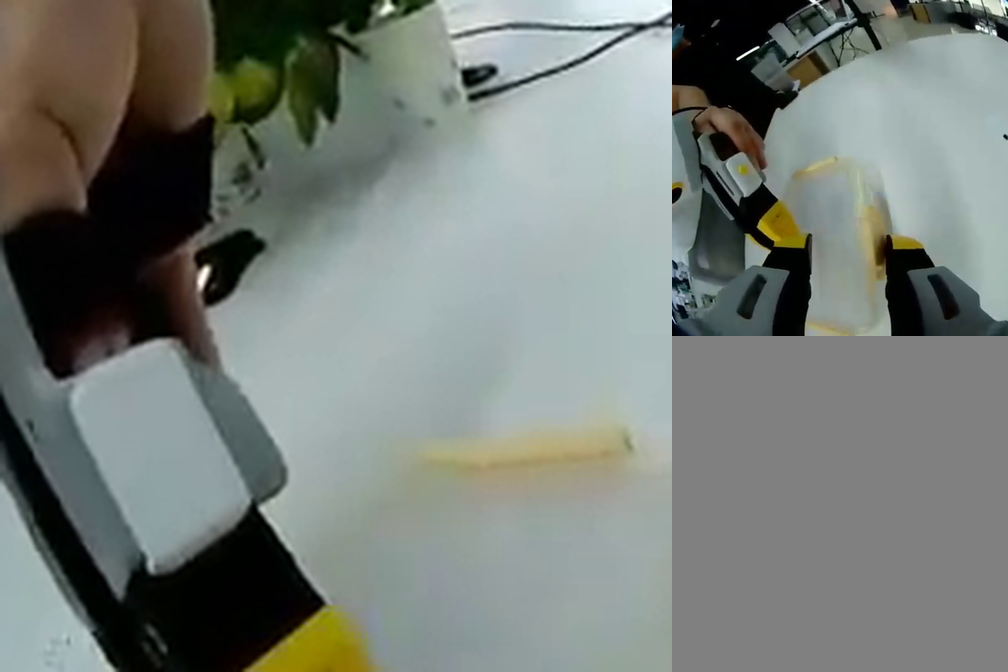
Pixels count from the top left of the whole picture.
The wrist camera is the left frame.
Input: What depth does the camera see the spot at (239, 333) at?
[A] 0.10 metres
[B] 0.22 metres
[C] 0.49 metres
[D] 0.05 metres
Output: [C] 0.49 metres
Input: What depth does the camera see the spot at (242, 306) at?
[A] 0.52 metres
[B] 3.24 metres
[C] 0.95 metres
[D] 1.76 metres
Output: [A] 0.52 metres
Input: What depth does the camera see the spot at (616, 560) at?
[A] 0.36 metres
[B] 0.21 metres
[C] 0.12 metres
Output: [B] 0.21 metres
Input: What depth does the camera see the spot at (272, 338) at?
[A] 1.17 metres
[B] 0.73 metres
[C] 0.45 metres
Output: [C] 0.45 metres
